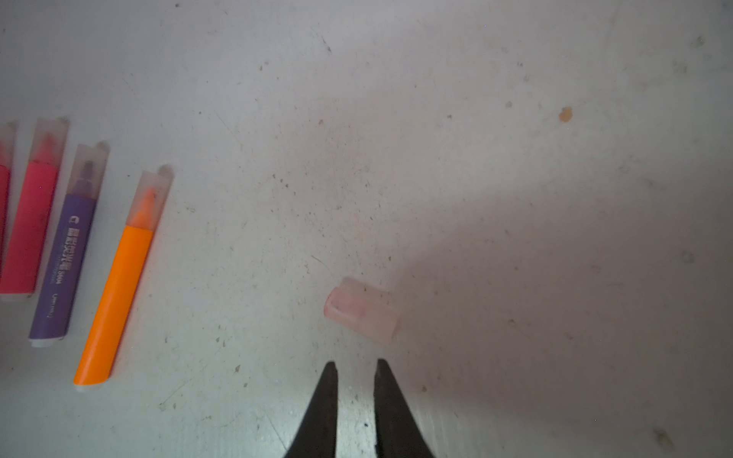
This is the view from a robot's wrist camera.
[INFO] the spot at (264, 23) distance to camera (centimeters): 19.4
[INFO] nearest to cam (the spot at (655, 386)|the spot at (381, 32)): spot at (655, 386)
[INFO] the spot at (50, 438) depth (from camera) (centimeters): 17.6
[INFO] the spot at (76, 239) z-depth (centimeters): 19.0
